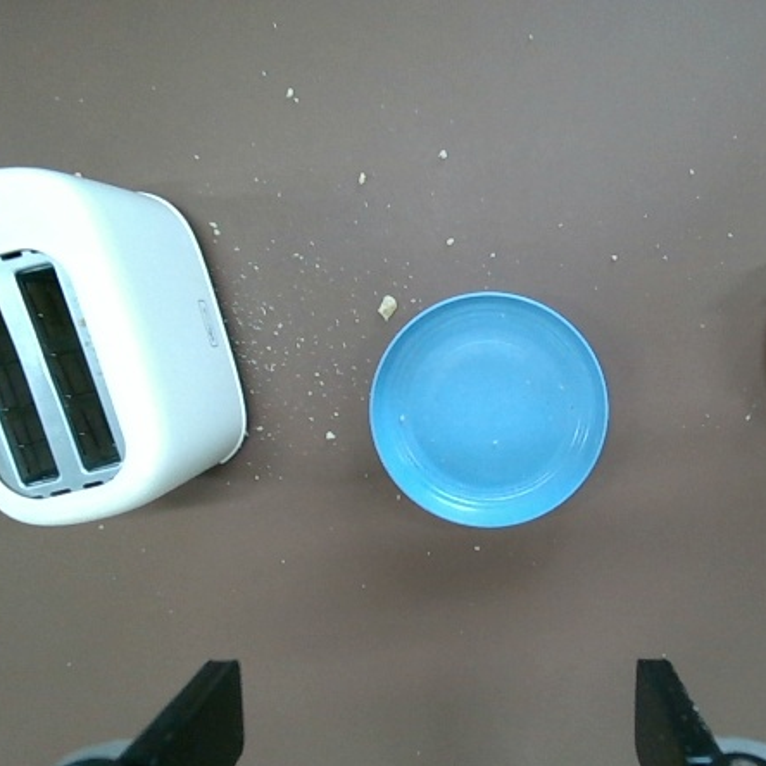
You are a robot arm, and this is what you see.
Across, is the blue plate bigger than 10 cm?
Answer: Yes
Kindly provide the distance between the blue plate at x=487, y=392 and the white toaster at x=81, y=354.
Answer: 29.9 cm
